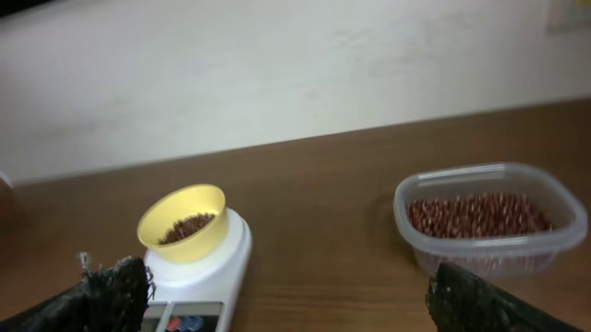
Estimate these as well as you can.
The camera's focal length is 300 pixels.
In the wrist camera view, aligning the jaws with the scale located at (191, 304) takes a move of 12.0 centimeters left and 22.3 centimeters down.
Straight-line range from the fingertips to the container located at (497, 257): 26.6 centimeters.
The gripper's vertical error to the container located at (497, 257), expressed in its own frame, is 12.1 centimeters down.
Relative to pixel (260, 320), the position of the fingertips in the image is higher.
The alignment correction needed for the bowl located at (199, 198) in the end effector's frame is 14.2 centimeters left and 16.1 centimeters down.
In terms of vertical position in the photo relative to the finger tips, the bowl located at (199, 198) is further up.
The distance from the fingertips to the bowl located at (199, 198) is 38.2 centimeters.
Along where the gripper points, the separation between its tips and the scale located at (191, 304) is 17.7 centimeters.
